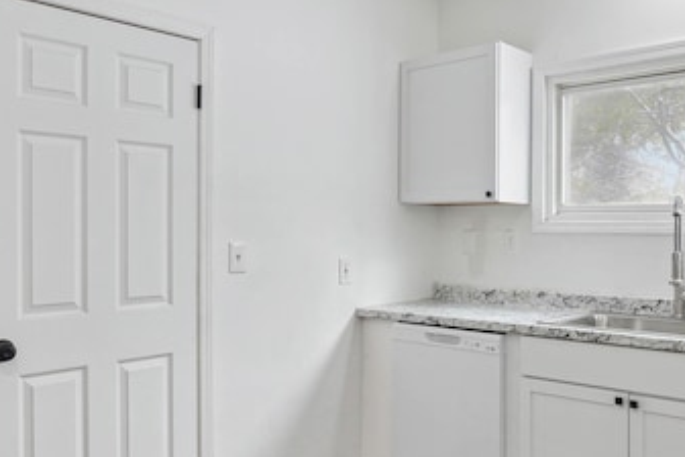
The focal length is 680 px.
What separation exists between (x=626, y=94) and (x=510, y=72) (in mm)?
557

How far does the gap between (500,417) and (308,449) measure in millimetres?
915

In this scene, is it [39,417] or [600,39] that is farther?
[600,39]

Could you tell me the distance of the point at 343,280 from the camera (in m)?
3.27

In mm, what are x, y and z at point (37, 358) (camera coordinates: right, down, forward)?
(-963, 415, 2252)

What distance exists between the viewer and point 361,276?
11.1 ft

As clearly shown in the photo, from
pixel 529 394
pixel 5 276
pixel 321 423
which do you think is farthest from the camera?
pixel 321 423

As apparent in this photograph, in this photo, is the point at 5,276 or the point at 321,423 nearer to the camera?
the point at 5,276

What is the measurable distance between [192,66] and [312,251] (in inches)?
38.0

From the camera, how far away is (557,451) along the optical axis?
2.56m

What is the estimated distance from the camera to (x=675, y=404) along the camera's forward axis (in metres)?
2.23

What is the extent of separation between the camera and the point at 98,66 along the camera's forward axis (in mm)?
2399

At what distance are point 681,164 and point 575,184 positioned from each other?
0.52 meters

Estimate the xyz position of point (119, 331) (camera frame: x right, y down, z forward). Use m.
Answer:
(-0.77, 0.36, 2.44)

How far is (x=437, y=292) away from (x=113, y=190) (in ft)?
6.25

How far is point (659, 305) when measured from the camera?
2863mm

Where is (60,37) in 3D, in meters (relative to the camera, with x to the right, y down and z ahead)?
(-0.91, -0.62, 2.32)

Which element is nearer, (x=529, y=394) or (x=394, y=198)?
(x=529, y=394)

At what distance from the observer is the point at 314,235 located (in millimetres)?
3145

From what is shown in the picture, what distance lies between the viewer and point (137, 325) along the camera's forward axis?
2.49 m

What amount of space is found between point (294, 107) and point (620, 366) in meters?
1.73

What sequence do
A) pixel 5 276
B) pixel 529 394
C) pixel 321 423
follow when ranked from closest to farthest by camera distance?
pixel 5 276 → pixel 529 394 → pixel 321 423

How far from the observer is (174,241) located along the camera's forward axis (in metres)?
2.60
